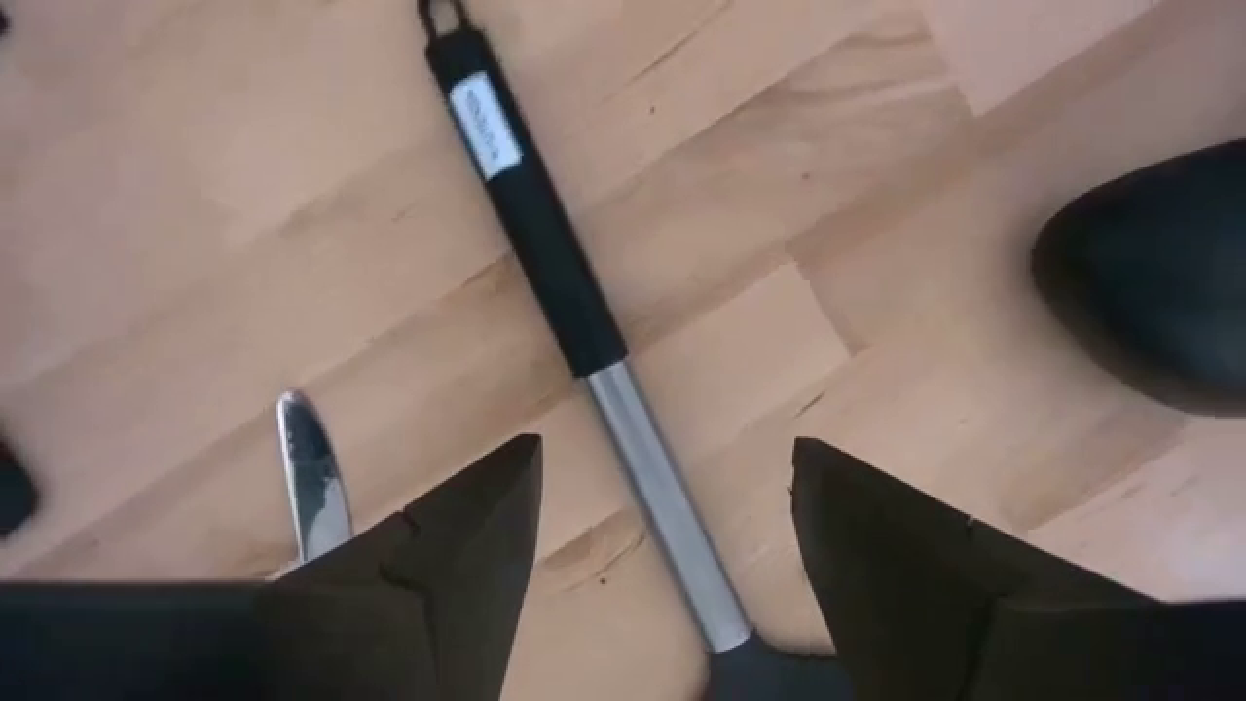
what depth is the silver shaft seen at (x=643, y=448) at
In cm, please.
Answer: 19.8 cm.
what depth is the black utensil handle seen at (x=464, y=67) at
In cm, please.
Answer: 18.1 cm.
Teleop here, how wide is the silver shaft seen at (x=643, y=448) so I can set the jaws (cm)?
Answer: 1.5 cm.
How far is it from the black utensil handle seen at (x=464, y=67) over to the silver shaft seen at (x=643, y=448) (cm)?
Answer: 12.5 cm.
